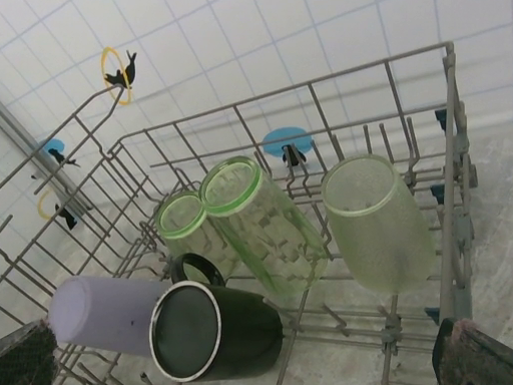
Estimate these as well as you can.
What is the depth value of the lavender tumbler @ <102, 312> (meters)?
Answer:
0.350 m
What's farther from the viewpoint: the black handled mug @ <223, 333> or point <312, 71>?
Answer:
point <312, 71>
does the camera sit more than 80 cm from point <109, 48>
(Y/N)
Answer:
N
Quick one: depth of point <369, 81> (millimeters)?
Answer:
554 mm
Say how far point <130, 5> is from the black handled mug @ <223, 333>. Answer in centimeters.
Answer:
50.0 cm
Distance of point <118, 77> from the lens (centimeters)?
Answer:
67.0 cm
